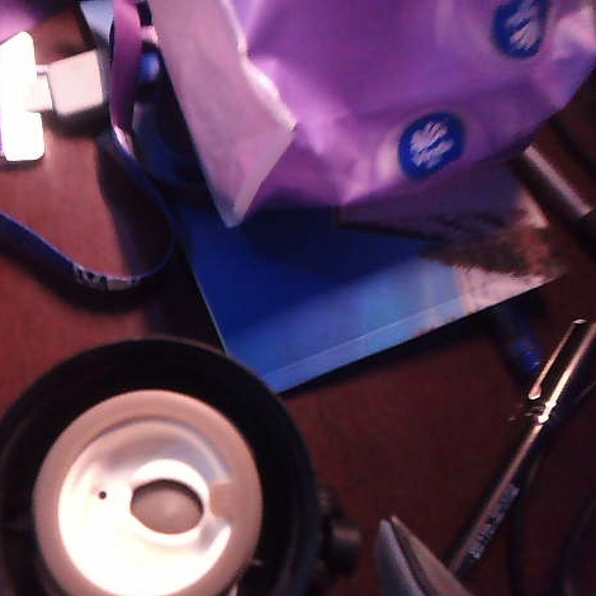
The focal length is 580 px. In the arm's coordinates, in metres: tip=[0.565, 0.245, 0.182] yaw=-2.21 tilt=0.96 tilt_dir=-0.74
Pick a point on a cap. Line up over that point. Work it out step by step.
Cap: at (149, 496)
Spot straight below the gripper: (156, 528)
Gap right in the picture ≈ -0.002 m
Gap up in the picture ≈ 0.006 m
Picture right, in the arm's axes = (cos(yaw), sin(yaw)) = (cos(-2.21), sin(-2.21)) = (-0.597, -0.803)
Picture up, in the arm's axes = (-sin(yaw), cos(yaw)) = (0.803, -0.597)
Move = gap right * picture right + gap up * picture up = -0.002 * (-0.597, -0.803) + 0.006 * (0.803, -0.597) = (0.006, -0.002) m
Goal = tip + move = (0.565, 0.245) + (0.006, -0.002) = (0.571, 0.243) m
Length of the move = sqrt(0.006^2 + (-0.002)^2) = 0.006 m
Lined up to begin with (within 0.02 m)? 0.006 < 0.02, so yes
